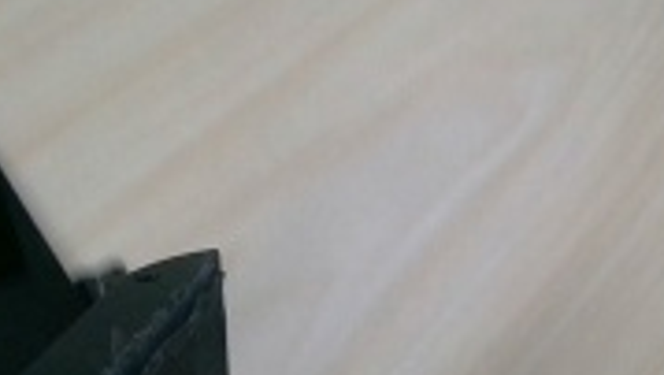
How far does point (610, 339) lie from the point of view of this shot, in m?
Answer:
0.185 m
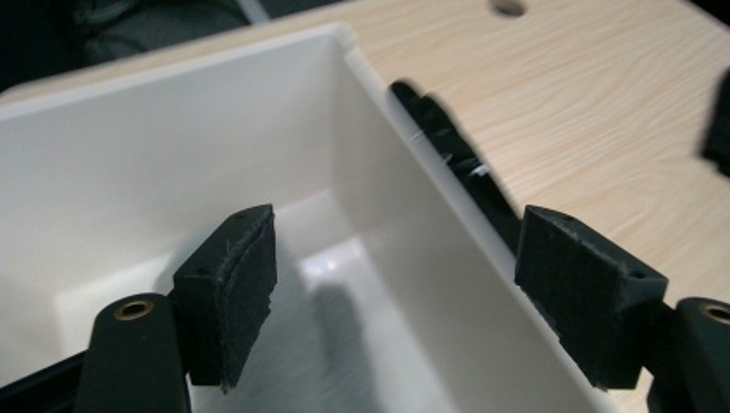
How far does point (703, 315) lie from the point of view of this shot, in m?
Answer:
0.061 m
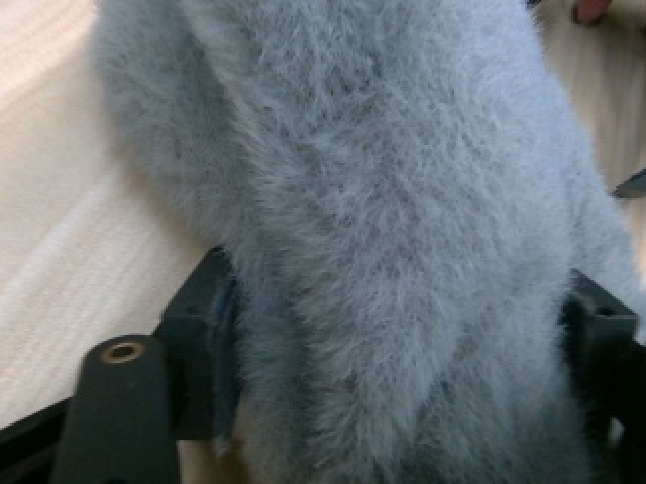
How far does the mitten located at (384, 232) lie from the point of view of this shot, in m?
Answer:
0.070 m
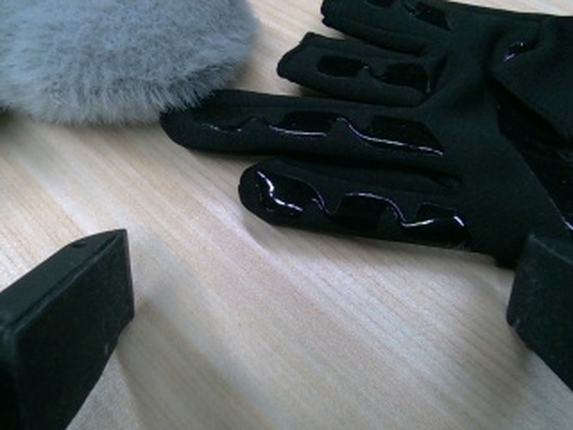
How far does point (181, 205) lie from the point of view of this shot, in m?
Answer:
0.109 m
